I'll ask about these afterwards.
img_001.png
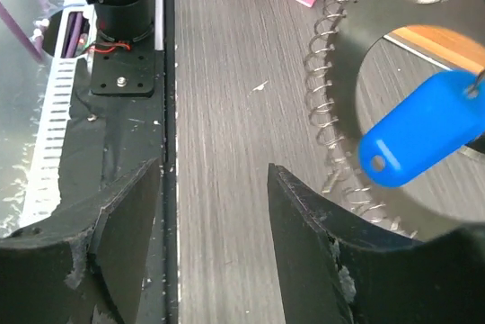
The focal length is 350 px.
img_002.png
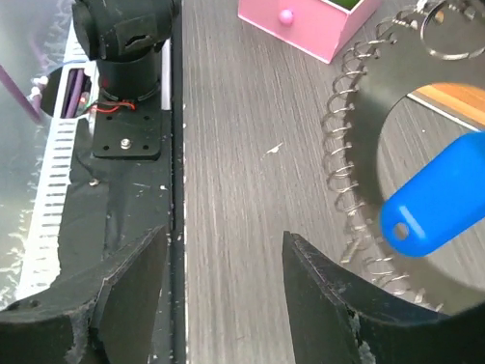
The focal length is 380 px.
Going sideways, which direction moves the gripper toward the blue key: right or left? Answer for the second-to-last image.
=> right
